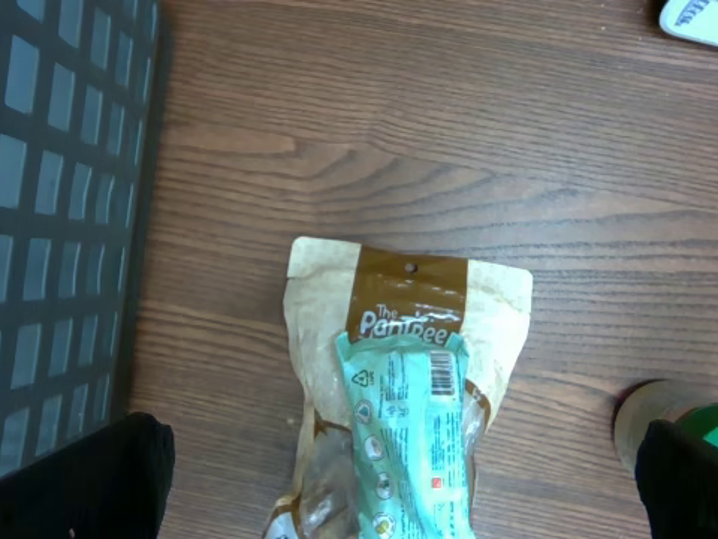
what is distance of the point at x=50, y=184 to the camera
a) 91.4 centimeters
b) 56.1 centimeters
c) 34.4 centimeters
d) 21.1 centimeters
d
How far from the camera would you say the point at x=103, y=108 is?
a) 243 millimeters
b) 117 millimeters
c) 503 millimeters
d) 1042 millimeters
a
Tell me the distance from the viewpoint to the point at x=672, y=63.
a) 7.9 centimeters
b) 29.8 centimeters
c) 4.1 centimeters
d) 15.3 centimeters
b
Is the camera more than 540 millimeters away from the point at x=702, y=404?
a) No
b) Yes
a
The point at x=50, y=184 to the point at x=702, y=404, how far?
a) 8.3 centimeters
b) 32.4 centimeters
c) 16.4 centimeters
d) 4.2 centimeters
b
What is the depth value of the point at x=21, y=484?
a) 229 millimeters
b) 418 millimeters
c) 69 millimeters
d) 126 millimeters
c
